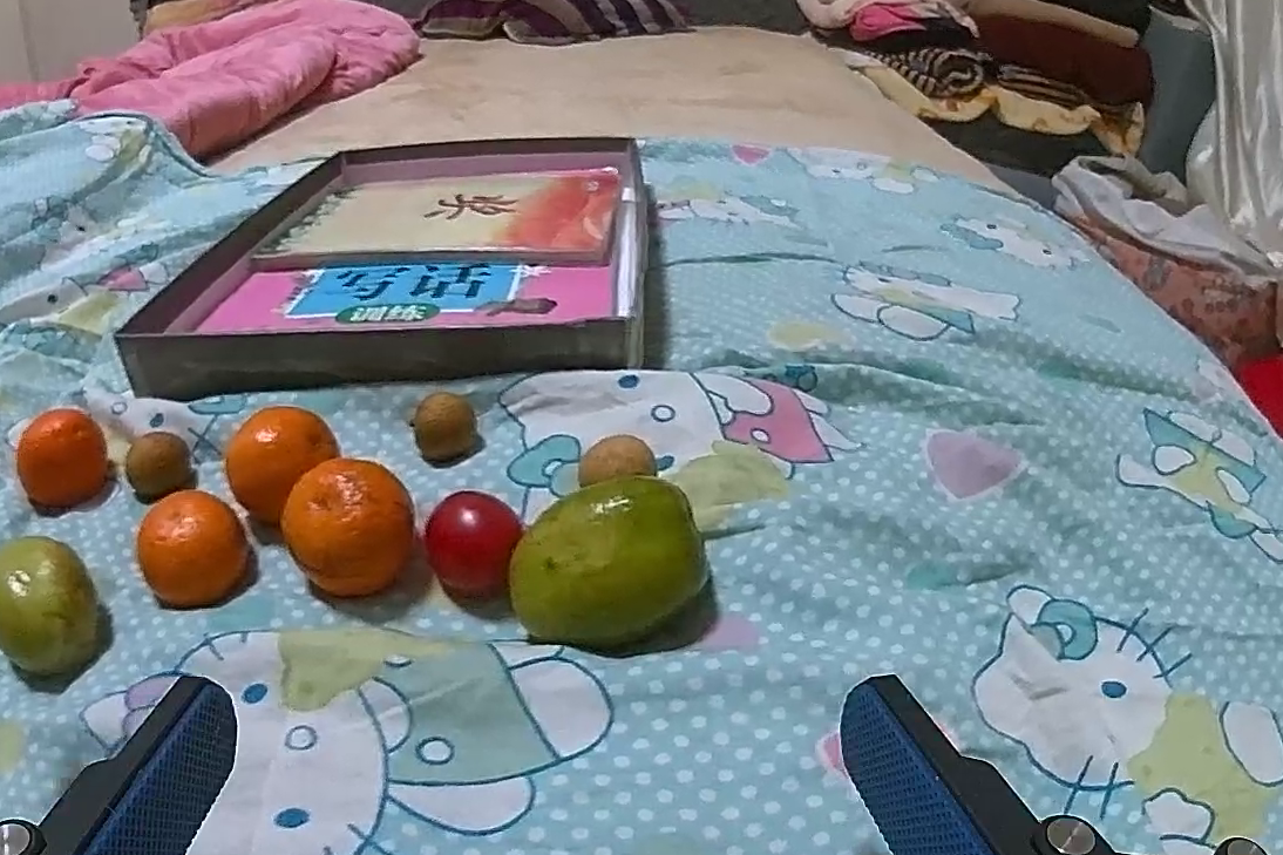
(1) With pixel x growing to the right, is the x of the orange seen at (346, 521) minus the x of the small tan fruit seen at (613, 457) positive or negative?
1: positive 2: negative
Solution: 2
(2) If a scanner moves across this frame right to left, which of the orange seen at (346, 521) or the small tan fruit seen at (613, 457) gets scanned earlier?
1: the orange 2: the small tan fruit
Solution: 2
